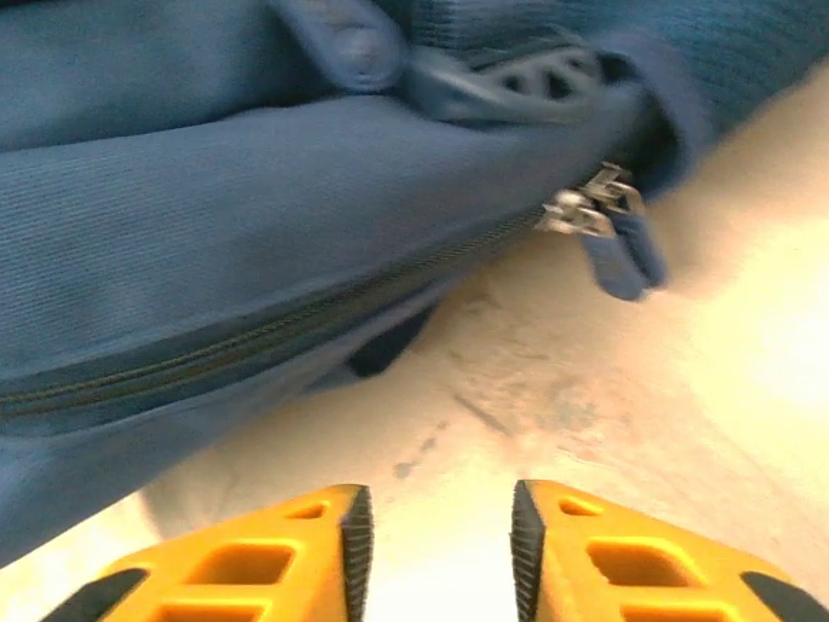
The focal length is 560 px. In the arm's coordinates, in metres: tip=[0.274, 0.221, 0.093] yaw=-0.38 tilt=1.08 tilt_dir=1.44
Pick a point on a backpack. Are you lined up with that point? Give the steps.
Backpack: pixel (274, 181)
Where the gripper would land, going straight down: (568, 572)
Gap right in the image ≈ -0.018 m
Gap up in the image ≈ 0.053 m
Image right, in the arm's axes = (cos(yaw), sin(yaw)) = (cos(-0.38), sin(-0.38)) = (0.929, -0.371)
Image up, in the arm's axes = (-sin(yaw), cos(yaw)) = (0.371, 0.929)
Move = gap right * image right + gap up * image up = -0.018 * (0.929, -0.371) + 0.053 * (0.371, 0.929) = (0.003, 0.056) m
Target = tip + move = (0.274, 0.221) + (0.003, 0.056) = (0.277, 0.277) m
Distance to move = sqrt(0.003^2 + 0.056^2) = 0.056 m
Lined up (within 0.02 m)? 0.056 >= 0.02, so no
